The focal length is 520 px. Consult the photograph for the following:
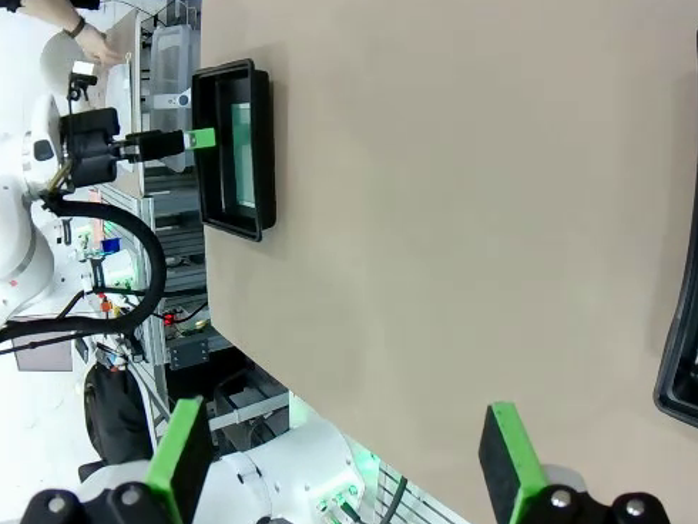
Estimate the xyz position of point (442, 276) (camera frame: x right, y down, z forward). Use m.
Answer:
(0.069, 0.011, 0.371)

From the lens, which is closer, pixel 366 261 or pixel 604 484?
pixel 604 484

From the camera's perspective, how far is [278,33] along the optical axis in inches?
19.17

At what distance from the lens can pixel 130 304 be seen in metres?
1.66

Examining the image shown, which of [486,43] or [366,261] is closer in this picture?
[486,43]

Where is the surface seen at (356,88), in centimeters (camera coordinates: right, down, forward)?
(0.7, -14.5, 41.1)

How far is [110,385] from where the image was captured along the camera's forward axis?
5.424ft

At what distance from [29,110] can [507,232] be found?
300.8 centimetres

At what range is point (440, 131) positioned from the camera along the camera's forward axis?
13.69 inches

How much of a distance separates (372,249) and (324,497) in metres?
0.46

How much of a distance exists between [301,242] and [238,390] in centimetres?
236.3

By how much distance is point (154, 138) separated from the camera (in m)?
0.52

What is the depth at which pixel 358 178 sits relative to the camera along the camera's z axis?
427 mm

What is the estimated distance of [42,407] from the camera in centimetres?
252.3

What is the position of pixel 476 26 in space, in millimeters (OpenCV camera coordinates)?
(85, -156, 307)

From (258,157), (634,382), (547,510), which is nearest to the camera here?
(547,510)

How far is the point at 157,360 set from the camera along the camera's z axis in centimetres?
169.0

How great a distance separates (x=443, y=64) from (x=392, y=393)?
0.27 meters

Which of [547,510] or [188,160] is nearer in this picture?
[547,510]

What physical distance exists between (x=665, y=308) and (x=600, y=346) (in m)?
0.05

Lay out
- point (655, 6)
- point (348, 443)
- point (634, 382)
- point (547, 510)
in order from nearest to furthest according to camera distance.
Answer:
point (547, 510) < point (655, 6) < point (634, 382) < point (348, 443)

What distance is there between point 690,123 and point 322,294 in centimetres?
36.4

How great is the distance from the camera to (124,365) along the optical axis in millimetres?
1778
